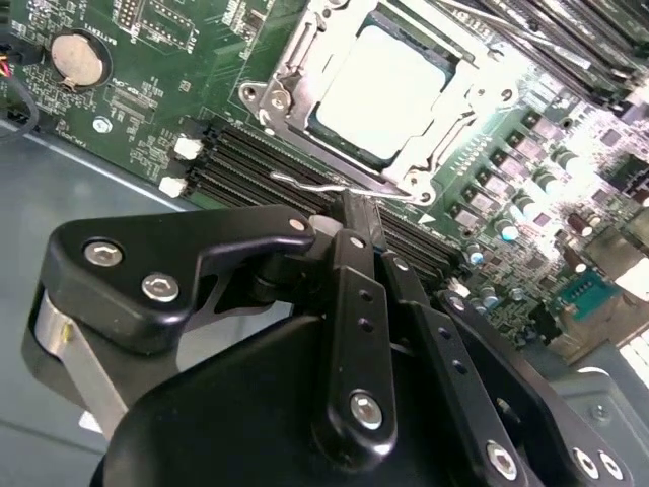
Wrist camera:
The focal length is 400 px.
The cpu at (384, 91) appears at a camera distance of 163 millimeters.
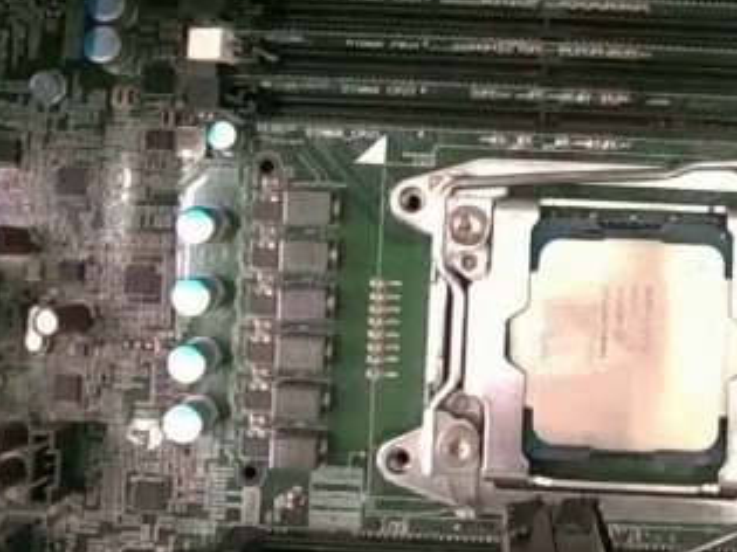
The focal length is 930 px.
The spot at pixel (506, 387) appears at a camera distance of 194 millimeters.
